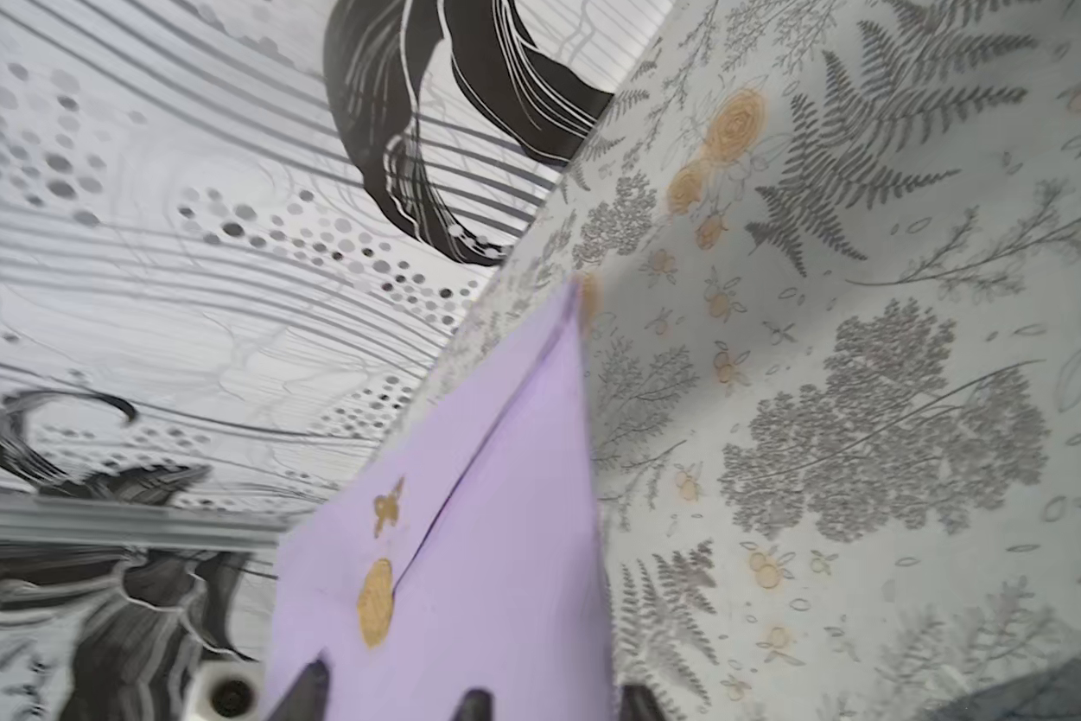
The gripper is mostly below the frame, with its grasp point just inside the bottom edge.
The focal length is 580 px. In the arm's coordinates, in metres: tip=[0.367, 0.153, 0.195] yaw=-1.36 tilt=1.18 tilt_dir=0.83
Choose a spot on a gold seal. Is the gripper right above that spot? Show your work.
Gold seal: pixel (376, 598)
Going straight down, the gripper lands at: (1005, 686)
Gap right in the picture ≈ -0.116 m
Gap up in the picture ≈ 0.024 m
Picture right, in the arm's axes = (cos(yaw), sin(yaw)) = (cos(-1.36), sin(-1.36)) = (0.209, -0.978)
Picture up, in the arm's axes = (-sin(yaw), cos(yaw)) = (0.978, 0.209)
Move = gap right × picture right + gap up × picture up = -0.116 × (0.209, -0.978) + 0.024 × (0.978, 0.209) = (-0.001, 0.118) m
Goal = tip + move = (0.367, 0.153) + (-0.001, 0.118) = (0.366, 0.271) m
Length of the move = √((-0.001)² + 0.118²) = 0.118 m
Lined up (within 0.02 m)? 0.118 ≥ 0.02, so no
